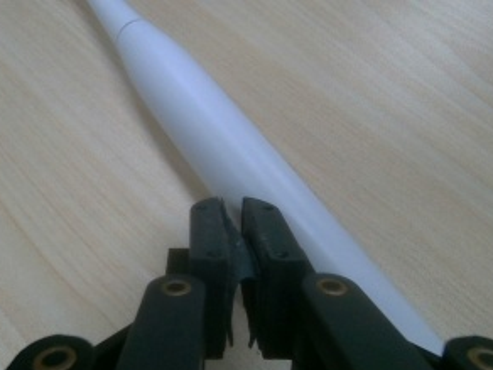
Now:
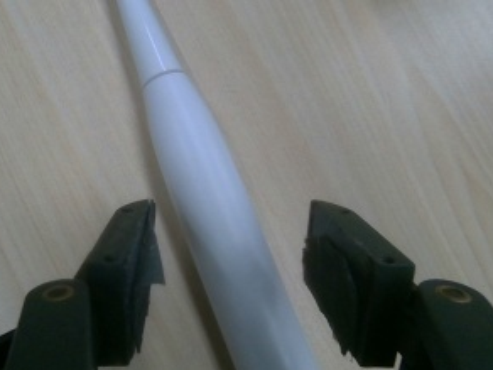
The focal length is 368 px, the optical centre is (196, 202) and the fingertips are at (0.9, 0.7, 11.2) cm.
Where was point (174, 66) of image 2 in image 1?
[136, 17]
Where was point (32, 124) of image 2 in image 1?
[25, 117]
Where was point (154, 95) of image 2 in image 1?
[125, 44]
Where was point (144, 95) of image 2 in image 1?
[117, 48]
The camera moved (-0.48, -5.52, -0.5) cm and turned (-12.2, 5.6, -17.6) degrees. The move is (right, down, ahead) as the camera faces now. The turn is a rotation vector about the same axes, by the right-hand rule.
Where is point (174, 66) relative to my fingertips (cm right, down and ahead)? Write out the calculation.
In image 1: (136, 17)
Lens distortion: small
Without the rotation = (136, 17) rotated by (12.2, -5.6, 17.6) degrees = (169, -115)
Shift in y = -115 - 66 = -181 px
Pixels from centre = -115 - 202 = -317 px
Depth = (focal length × move down - pixels from centre × move ahead) / shift = (368 × (-5.52) - (-317) × (-0.5)) / (-181) = (-2031.36 - 158.5) / (-181) = -2189.86 / (-181) = 12.1 cm
Right of the camera = (x - centre x) × depth / focal length = (174 - 196) × 12.1 / 368 = -0.7 cm
Down from the camera = (y - centre y) × depth / focal length = (66 - 202) × 12.1 / 368 = -4.5 cm
Offset = (right, down, depth) - fingertips = (-0.7, -4.5, 12.1) - (0.9, 0.7, 11.2) = (-1.6, -5.2, 0.9) cm
If I closed now, would that point be between the fingertips? no
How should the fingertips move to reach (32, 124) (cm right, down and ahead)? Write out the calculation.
In image 1: (25, 117)
Lens distortion: small
Without the rotation = (25, 117) rotated by (12.2, -5.6, 17.6) degrees = (13, -40)
Shift in y = -40 - 124 = -164 px
Pixels from centre = -40 - 202 = -242 px
Depth = (focal length × move down - pixels from centre × move ahead) / shift = (368 × (-5.52) - (-242) × (-0.5)) / (-164) = (-2031.36 - 121) / (-164) = -2152.36 / (-164) = 13.1 cm
Right of the camera = (x - centre x) × depth / focal length = (32 - 196) × 13.1 / 368 = -5.8 cm
Down from the camera = (y - centre y) × depth / focal length = (124 - 202) × 13.1 / 368 = -2.8 cm
Offset = (right, down, depth) - fingertips = (-5.8, -2.8, 13.1) - (0.9, 0.7, 11.2) = (-6.7, -3.5, 1.9) cm
If I closed now, would that point be between the fingertips? no
